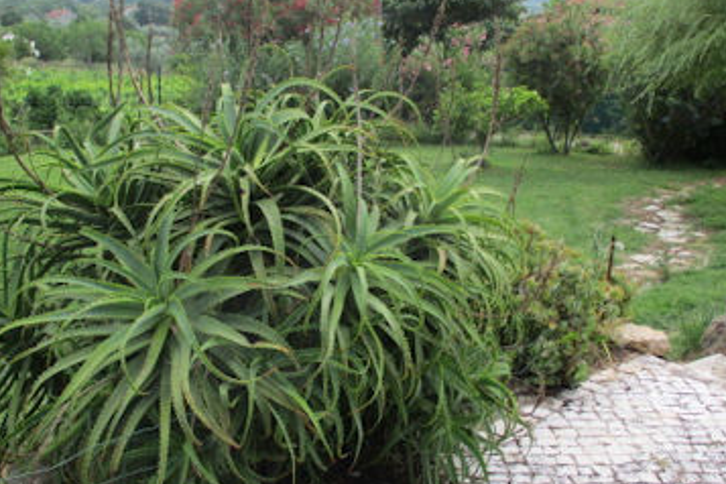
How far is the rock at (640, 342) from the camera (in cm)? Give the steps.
Opposite edges: (610, 335), (671, 345)
Actual size ~ 34.4 cm
Apparent size = sqrt((671 - 610)**2 + (345 - 335)**2) = 62 px
Focal length ~ 790 px
Depth = focal length * actual size / apparent size = 790 * 34.4 / 62 = 438.3 cm
